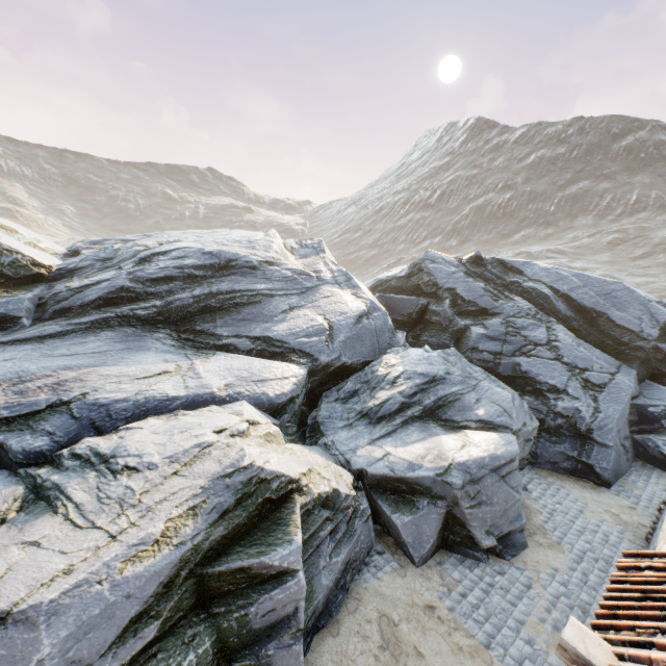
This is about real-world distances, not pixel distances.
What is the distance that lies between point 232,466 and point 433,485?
5.12 m

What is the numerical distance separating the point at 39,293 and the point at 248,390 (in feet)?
33.5

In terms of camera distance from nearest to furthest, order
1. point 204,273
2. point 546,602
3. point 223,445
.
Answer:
point 223,445 < point 546,602 < point 204,273

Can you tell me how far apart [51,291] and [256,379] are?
9621 mm

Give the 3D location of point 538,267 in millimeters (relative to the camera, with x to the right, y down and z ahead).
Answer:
(10839, -3430, 17562)

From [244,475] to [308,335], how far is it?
6.73 metres

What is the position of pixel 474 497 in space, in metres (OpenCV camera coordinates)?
(3.42, 4.00, 8.07)

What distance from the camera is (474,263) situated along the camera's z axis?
18.5 metres

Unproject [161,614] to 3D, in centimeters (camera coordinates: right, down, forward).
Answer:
(-209, 344, 407)

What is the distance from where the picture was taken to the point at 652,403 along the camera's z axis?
528 inches

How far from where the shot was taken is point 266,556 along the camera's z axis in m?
4.82

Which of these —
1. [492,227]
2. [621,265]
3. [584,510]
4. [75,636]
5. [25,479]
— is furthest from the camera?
[492,227]

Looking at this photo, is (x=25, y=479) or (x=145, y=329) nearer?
(x=25, y=479)

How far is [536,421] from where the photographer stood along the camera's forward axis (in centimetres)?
1108

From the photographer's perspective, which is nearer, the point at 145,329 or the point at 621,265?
the point at 145,329

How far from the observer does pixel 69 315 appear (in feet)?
38.7

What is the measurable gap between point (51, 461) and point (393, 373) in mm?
9371

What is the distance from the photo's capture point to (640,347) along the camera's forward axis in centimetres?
1433

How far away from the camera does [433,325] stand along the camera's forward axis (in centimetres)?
1716

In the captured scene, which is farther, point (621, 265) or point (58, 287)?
point (621, 265)

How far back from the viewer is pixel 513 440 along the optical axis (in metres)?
9.11

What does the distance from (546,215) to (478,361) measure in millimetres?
73660

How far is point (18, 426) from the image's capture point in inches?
280
